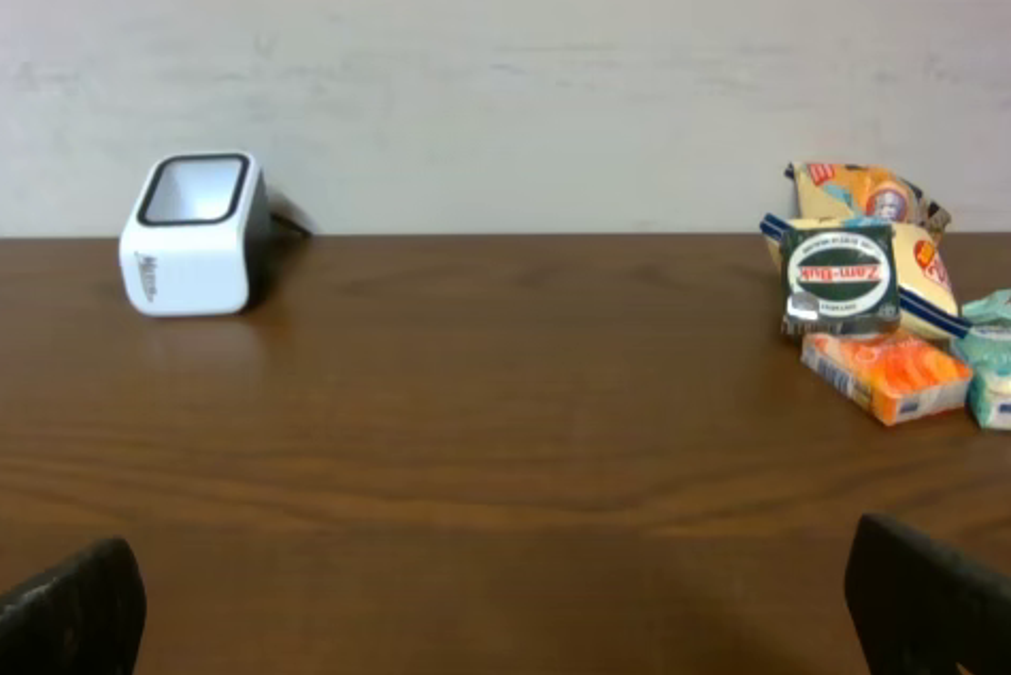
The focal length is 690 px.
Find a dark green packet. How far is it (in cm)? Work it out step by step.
Location: (839, 277)
Edges: (840, 228), (840, 333)
Apparent size = 333 - 228 = 105 px
Physical size ≈ 6.6 cm
Distance from the camera = focal length · physical size / apparent size = 690 · 6.6 / 105 = 43.4 cm
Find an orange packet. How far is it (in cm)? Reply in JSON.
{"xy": [892, 373], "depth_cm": 37.7}
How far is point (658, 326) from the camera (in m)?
0.48
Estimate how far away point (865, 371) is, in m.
0.38
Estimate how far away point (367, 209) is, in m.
0.61
